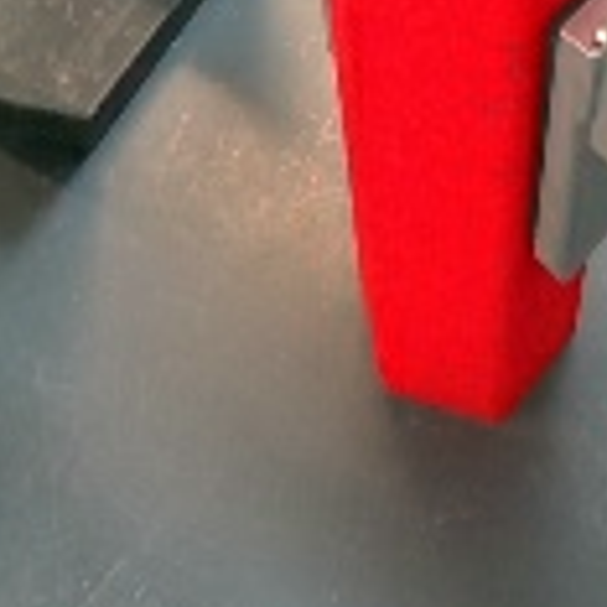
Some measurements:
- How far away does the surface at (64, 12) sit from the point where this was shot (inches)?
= 9.3
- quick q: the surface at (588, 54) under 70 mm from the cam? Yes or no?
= no
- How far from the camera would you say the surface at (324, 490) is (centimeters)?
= 17.0
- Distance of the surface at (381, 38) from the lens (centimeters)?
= 12.0
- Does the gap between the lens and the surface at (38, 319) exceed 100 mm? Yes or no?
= yes
